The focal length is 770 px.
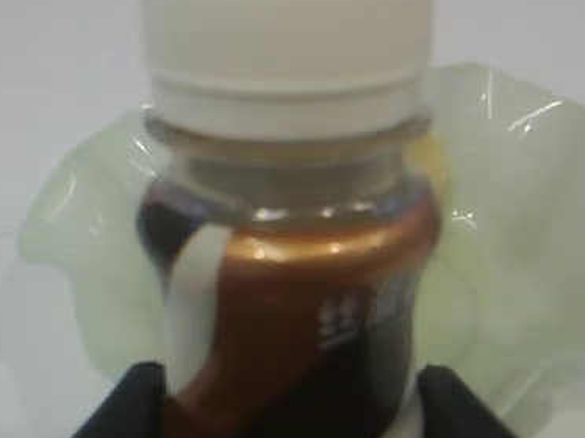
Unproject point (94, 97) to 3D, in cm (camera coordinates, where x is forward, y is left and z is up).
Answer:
(46.5, 12.0, 7.4)

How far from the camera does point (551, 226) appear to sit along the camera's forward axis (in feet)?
0.96

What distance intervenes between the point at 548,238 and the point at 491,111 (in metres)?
0.06

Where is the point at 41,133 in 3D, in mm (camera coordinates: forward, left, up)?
(428, 140, 48)

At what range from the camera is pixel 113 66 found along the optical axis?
50.5cm

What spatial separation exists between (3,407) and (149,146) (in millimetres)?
114

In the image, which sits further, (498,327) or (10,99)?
(10,99)

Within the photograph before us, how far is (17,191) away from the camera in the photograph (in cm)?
37.5

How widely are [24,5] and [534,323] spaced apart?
497mm

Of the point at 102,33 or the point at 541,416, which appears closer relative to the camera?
the point at 541,416

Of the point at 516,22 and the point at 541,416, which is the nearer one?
the point at 541,416

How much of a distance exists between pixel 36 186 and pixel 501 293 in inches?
8.93

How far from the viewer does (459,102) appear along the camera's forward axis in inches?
13.04

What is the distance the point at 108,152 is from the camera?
29.9cm

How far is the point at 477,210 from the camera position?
1.051ft

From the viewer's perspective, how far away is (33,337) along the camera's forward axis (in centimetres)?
28.5

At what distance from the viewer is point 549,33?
528mm

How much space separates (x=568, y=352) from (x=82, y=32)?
0.43m

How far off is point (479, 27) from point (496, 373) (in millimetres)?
347

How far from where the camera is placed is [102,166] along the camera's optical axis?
29.3cm

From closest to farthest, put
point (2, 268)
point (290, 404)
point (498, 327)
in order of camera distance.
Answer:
1. point (290, 404)
2. point (498, 327)
3. point (2, 268)

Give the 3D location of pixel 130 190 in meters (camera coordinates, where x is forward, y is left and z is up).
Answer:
(0.296, 0.063, 0.011)

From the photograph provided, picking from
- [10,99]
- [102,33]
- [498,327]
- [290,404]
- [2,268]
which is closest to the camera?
[290,404]
